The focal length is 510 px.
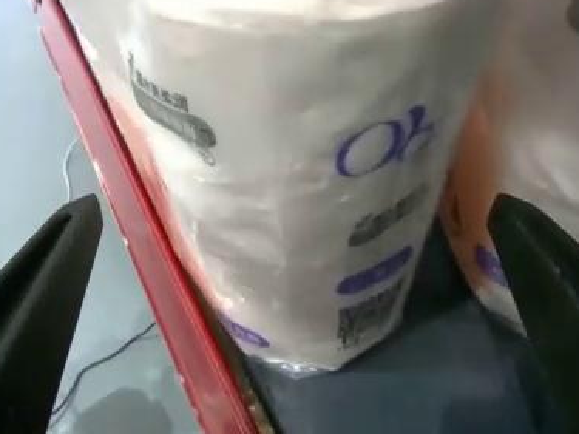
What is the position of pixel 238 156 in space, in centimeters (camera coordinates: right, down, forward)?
(-1.0, -1.2, 9.8)

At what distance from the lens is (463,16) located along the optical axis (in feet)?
0.267

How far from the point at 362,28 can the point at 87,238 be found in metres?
0.071

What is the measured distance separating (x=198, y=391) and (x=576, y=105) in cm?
17.7

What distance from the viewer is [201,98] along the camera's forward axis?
89 mm

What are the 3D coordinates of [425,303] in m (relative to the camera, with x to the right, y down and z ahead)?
(0.058, 0.037, 0.220)

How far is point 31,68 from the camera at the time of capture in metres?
1.642

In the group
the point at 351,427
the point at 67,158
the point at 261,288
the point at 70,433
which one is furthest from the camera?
the point at 67,158

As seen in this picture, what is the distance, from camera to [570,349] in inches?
3.61

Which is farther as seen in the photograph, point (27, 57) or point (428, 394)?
point (27, 57)

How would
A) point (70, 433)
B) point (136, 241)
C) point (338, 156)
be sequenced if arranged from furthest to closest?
point (70, 433), point (136, 241), point (338, 156)

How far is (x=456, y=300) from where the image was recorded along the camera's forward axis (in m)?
0.221

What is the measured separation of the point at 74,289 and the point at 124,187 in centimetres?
19.0

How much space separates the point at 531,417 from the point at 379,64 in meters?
0.168

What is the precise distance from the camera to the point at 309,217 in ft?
0.366

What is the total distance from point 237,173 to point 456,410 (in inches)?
5.62

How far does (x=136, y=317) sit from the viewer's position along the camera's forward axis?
1.179 metres

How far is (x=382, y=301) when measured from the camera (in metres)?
0.162

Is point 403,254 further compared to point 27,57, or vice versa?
point 27,57

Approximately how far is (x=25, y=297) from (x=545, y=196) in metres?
0.139

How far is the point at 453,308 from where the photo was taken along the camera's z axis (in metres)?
0.219

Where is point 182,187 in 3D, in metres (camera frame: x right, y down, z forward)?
(-0.025, -0.007, 0.118)

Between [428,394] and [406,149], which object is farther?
[428,394]
